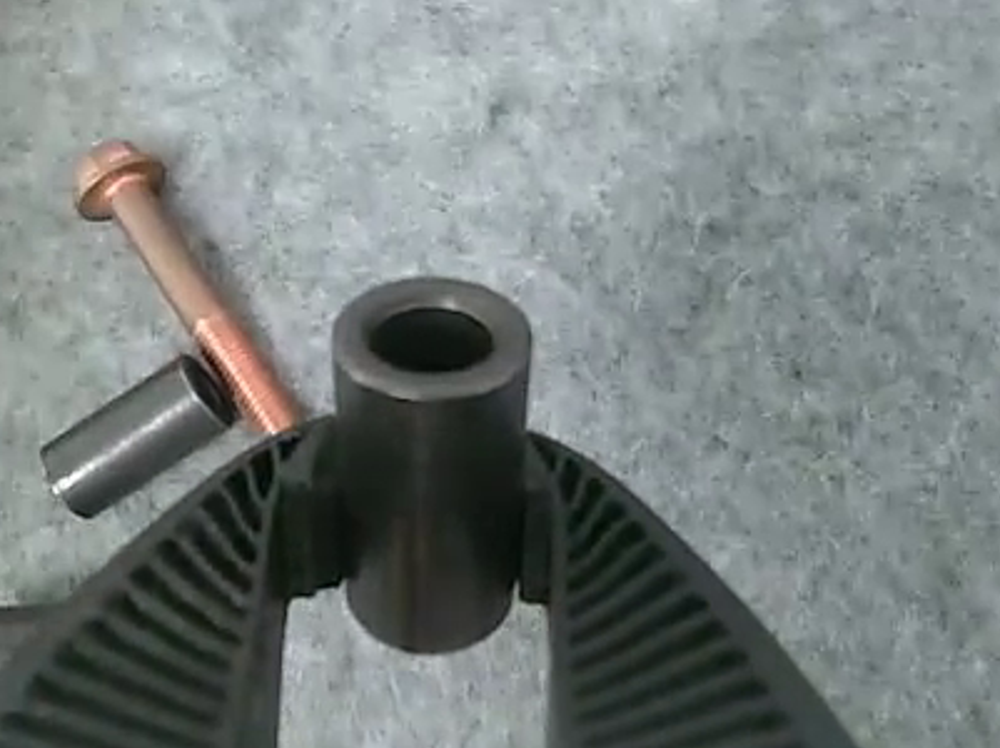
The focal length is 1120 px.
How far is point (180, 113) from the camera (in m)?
0.258
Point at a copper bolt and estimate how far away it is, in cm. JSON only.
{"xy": [118, 178], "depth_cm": 24.0}
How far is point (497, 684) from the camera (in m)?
0.211
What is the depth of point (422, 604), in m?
0.122
